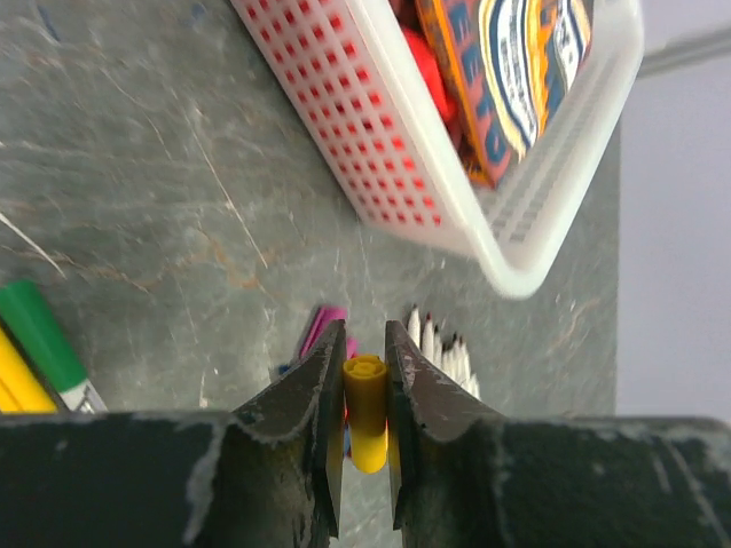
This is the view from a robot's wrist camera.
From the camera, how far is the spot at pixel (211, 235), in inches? 8.3 inches.
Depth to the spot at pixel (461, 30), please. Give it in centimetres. 20.8 centimetres.
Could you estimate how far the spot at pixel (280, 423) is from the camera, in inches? 2.8 inches.
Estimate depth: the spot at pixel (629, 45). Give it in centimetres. 36.6 centimetres.
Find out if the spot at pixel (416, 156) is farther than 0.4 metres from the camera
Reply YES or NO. NO.
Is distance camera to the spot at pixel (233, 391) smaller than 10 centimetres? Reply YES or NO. NO.
